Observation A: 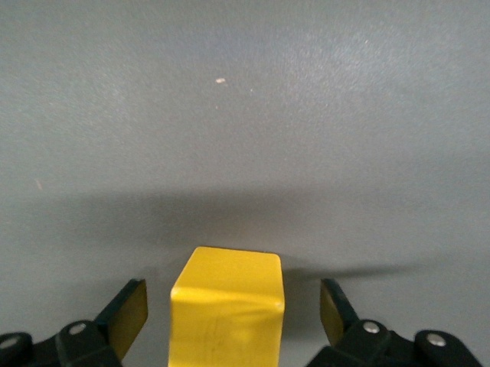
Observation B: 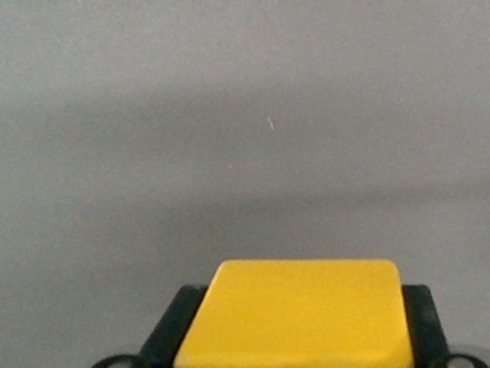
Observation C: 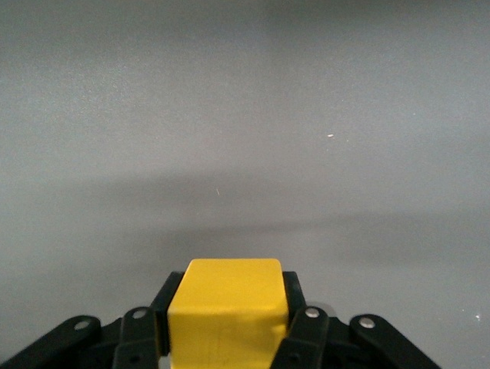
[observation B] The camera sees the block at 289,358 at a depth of 119 millimetres.
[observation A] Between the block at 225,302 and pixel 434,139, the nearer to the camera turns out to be the block at 225,302.
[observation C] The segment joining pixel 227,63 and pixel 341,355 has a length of 252 millimetres.
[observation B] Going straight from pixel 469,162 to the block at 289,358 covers 204 millimetres.
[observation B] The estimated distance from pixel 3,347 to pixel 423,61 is 303 millimetres.
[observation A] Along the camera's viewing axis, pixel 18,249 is 178 millimetres out.
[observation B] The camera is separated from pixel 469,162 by 289 millimetres.
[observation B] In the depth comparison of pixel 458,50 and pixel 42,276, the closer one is pixel 458,50.
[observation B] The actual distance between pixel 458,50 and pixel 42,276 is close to 267 millimetres.
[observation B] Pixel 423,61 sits 276 millimetres from the camera.
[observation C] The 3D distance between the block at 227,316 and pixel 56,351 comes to 57 millimetres.
